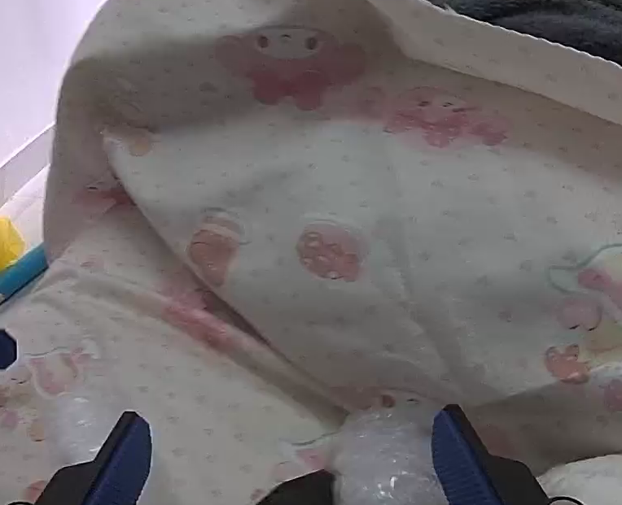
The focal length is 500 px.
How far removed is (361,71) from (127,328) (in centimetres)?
16.6

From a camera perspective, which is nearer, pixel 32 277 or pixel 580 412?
pixel 580 412

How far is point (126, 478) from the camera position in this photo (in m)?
0.09

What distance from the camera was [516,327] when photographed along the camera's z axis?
135mm

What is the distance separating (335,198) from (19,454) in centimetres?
16.4

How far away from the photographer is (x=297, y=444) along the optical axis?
0.18 metres

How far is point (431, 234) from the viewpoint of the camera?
0.16m

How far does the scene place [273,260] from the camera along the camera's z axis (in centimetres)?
19.5

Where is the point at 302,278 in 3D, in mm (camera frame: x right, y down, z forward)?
(-3, 10, 184)

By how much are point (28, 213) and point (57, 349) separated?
1.14 m

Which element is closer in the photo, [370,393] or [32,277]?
[370,393]

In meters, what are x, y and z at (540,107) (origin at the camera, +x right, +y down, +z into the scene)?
(0.089, -0.057, 0.174)

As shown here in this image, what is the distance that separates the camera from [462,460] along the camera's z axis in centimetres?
9.3

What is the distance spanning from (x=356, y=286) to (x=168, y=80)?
160 mm

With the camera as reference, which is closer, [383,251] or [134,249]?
[383,251]

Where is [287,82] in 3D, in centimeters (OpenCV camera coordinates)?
(-1.1, -8.6, 24.3)

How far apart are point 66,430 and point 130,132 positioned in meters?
0.18

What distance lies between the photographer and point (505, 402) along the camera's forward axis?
0.436 feet

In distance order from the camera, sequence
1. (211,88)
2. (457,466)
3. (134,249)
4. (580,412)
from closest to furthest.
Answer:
(457,466)
(580,412)
(211,88)
(134,249)

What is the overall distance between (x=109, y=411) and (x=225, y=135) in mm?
146

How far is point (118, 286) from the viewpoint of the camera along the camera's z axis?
0.794 feet

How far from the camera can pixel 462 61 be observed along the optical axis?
17.6 cm

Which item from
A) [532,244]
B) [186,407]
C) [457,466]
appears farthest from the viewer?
[186,407]
